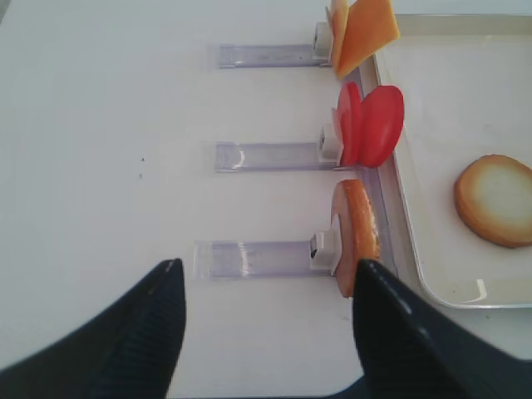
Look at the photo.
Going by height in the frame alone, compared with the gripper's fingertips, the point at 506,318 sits lower.
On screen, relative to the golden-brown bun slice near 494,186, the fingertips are lower.
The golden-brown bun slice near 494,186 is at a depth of 40.4 cm.
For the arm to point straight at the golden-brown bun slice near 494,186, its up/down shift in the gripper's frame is 8.2 cm down.
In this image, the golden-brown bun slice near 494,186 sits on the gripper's right.
